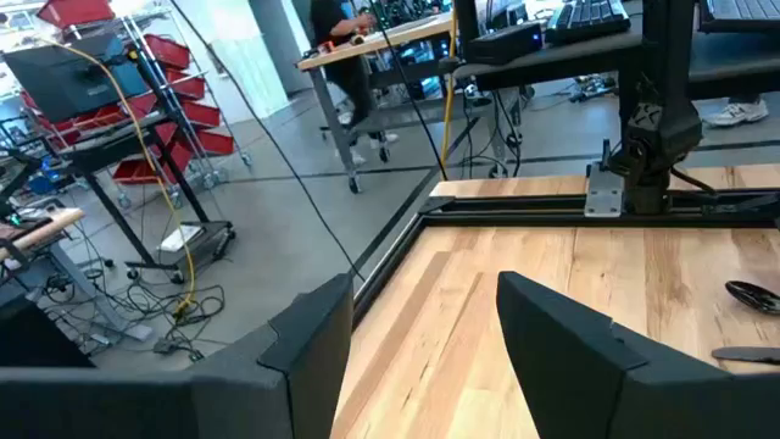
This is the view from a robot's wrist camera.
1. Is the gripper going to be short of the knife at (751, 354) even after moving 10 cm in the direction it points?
yes
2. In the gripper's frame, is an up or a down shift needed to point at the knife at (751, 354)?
down
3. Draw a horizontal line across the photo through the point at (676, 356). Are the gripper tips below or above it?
above
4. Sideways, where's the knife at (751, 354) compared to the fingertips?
right: 13 in
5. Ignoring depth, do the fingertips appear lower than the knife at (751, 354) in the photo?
no
